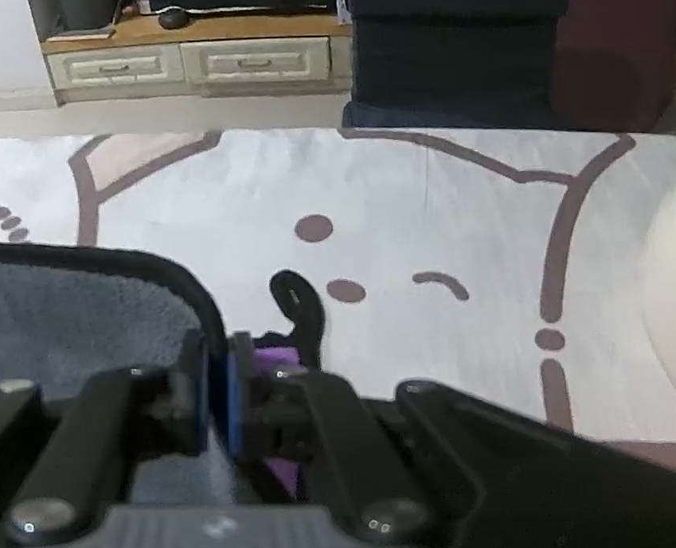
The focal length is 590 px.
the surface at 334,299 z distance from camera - 0.269 m.
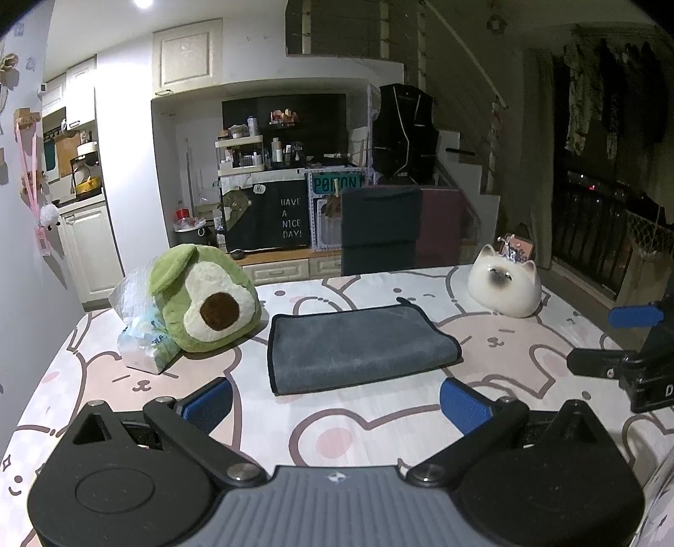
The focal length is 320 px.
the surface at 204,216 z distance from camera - 2.273 m.
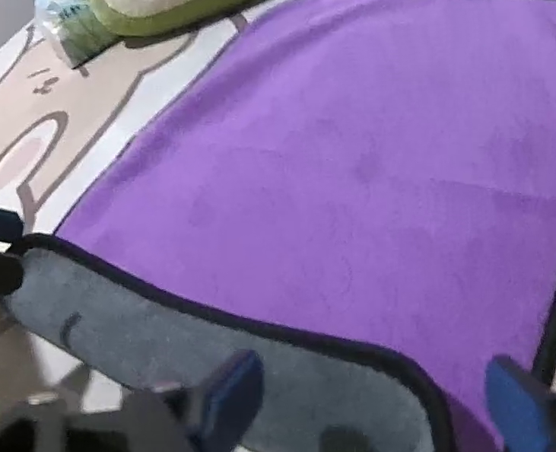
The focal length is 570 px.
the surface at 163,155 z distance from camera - 0.356 m.
